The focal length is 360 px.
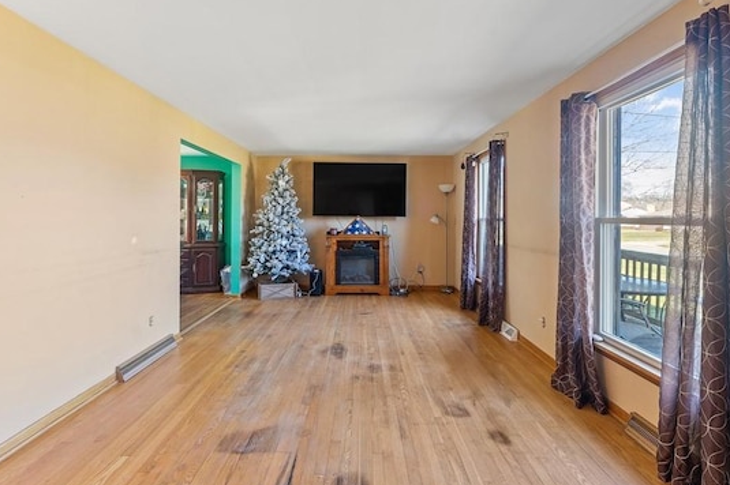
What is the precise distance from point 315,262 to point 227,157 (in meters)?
2.54

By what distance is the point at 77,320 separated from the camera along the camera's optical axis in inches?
98.0

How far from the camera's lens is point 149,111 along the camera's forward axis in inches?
128

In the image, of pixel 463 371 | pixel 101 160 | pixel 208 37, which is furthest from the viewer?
pixel 463 371

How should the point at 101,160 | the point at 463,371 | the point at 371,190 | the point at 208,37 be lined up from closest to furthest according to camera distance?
the point at 208,37 → the point at 101,160 → the point at 463,371 → the point at 371,190

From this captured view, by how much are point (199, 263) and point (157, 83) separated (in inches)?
148

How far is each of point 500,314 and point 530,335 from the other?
581 mm

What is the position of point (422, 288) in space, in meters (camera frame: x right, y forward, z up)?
(1.07, 6.86, -0.85)

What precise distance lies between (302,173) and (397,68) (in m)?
4.28

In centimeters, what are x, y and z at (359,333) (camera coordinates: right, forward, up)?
(-7, 425, -105)

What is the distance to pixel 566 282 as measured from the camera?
2.78m

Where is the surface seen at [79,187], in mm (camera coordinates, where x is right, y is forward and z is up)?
(-2002, 2463, 392)

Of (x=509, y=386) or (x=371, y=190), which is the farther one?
(x=371, y=190)

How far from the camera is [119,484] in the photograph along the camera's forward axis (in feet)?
5.91

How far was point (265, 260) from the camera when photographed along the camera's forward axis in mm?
6002

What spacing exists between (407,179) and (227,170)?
331 cm

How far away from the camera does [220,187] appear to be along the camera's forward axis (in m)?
6.22

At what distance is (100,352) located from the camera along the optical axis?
2.74 m

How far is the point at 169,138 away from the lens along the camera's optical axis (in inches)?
142

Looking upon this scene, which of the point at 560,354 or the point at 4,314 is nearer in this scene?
the point at 4,314

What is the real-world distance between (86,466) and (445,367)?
2567 millimetres

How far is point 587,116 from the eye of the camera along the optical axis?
103 inches

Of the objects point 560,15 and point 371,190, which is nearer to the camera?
point 560,15
